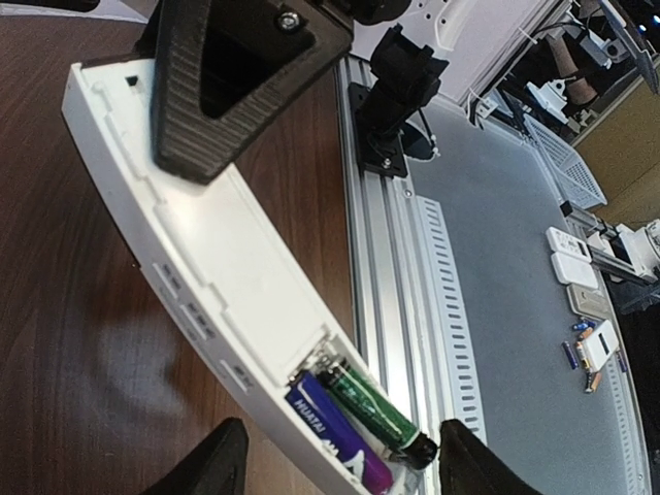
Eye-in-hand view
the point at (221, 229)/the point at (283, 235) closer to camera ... The point at (221, 229)
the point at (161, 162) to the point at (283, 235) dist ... 10.2 inches
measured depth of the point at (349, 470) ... 3.1 inches
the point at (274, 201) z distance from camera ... 13.4 inches
